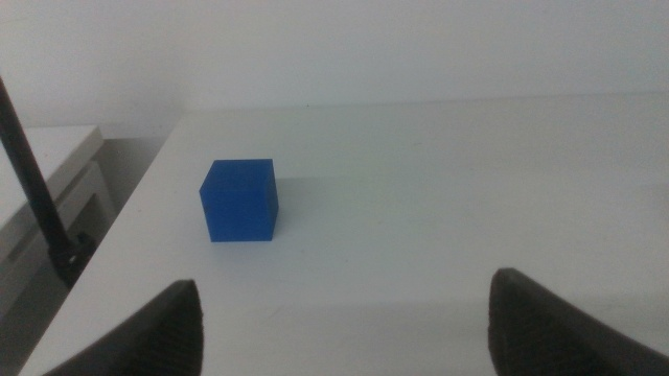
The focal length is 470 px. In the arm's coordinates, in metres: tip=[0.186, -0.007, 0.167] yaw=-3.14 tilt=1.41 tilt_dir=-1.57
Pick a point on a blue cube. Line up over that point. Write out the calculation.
Blue cube: pixel (237, 189)
Spot straight below the gripper: below the image
Gap right in the image ≈ -0.080 m
Gap up in the image ≈ 0.227 m
Image right, in the arm's axes = (cos(yaw), sin(yaw)) = (cos(-3.14), sin(-3.14)) = (-1.000, -0.002)
Image up, in the arm's axes = (-sin(yaw), cos(yaw)) = (0.002, -1.000)
Move = gap right * image right + gap up * image up = -0.080 * (-1.000, -0.002) + 0.227 * (0.002, -1.000) = (0.080, -0.227) m
New position = tip + move = (0.186, -0.007) + (0.080, -0.227) = (0.266, -0.234) m
Distance to move = sqrt(0.080^2 + (-0.227)^2) = 0.241 m
Lined up already (within 0.02 m)? 0.241 >= 0.02, so no
